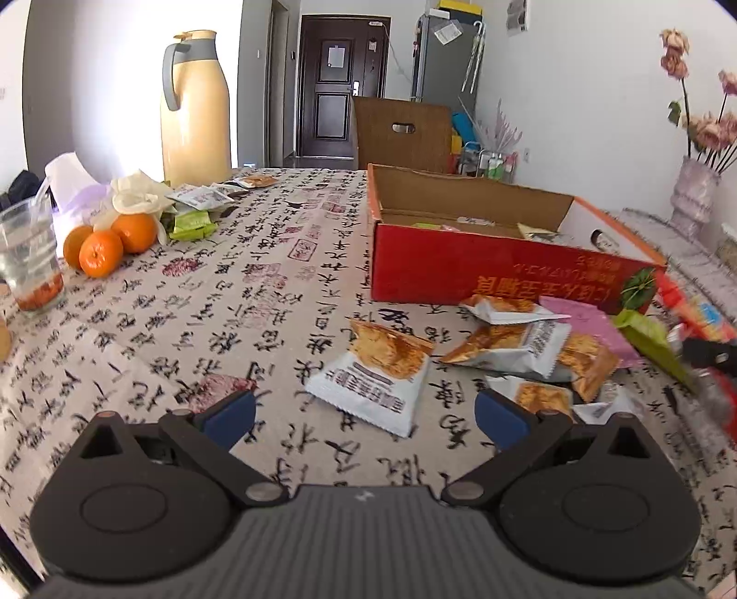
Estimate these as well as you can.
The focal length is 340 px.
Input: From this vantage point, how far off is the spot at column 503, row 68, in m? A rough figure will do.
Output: 1.95 m
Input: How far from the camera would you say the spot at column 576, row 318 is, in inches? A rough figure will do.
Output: 10 in
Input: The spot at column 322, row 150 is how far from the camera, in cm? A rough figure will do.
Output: 441 cm
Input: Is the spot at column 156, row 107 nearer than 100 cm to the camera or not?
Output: no
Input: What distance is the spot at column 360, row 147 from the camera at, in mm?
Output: 1115 mm
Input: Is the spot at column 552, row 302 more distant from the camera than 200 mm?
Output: yes
